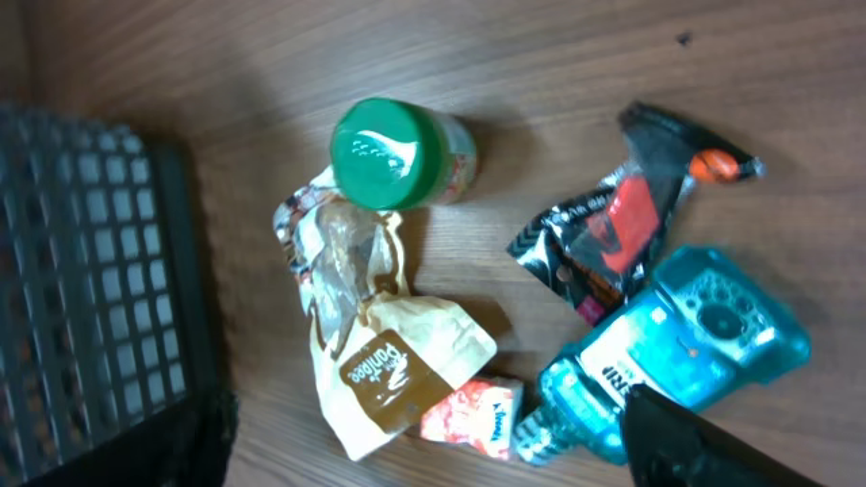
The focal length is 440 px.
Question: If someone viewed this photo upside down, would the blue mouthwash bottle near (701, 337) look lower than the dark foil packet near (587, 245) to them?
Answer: no

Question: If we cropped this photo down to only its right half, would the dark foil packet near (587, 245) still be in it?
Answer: yes

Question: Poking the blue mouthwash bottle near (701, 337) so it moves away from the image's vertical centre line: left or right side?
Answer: left

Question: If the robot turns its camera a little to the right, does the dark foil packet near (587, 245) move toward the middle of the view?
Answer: yes

